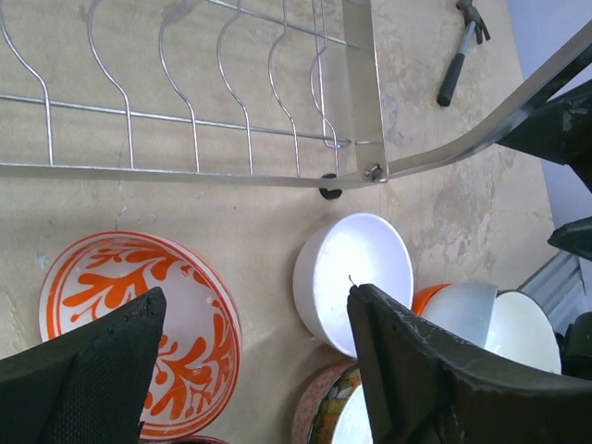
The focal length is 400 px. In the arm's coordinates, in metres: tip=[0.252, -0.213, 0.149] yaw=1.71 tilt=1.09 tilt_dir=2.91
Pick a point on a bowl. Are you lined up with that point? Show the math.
Bowl: pixel (353, 253)
Spot straight below the gripper: (152, 287)
Error right in the picture ≈ 0.172 m
Error up in the picture ≈ 0.029 m
Picture right, in the arm's axes = (cos(yaw), sin(yaw)) = (cos(1.71), sin(1.71)) = (-0.139, 0.990)
Picture up, in the arm's axes = (-sin(yaw), cos(yaw)) = (-0.990, -0.139)
Move = error right × picture right + error up × picture up = 0.172 × (-0.139, 0.990) + 0.029 × (-0.990, -0.139) = (-0.053, 0.166) m
Goal = tip + move = (0.252, -0.213) + (-0.053, 0.166) = (0.199, -0.047) m
Distance to move = √((-0.053)² + 0.166²) = 0.174 m
Lined up (within 0.02 m)? 0.174 ≥ 0.02, so no
